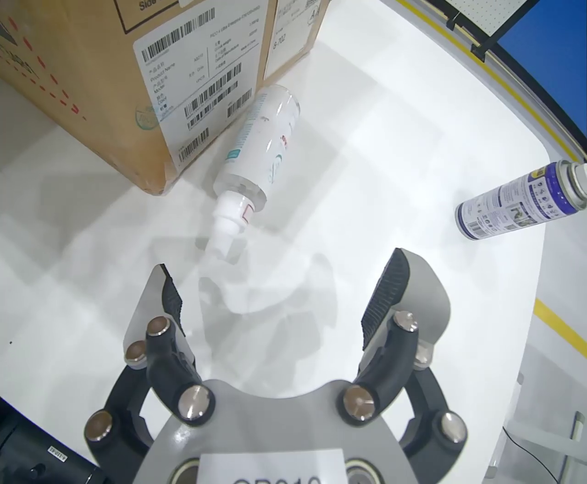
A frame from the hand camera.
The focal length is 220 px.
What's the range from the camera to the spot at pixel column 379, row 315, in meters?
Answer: 0.088 meters
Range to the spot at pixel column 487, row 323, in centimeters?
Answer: 21.9 centimeters
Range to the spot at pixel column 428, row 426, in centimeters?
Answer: 6.4 centimeters
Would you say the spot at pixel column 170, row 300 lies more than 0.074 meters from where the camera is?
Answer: yep
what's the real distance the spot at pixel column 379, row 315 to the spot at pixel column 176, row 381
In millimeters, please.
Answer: 73 millimeters
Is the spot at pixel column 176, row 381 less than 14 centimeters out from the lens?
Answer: yep
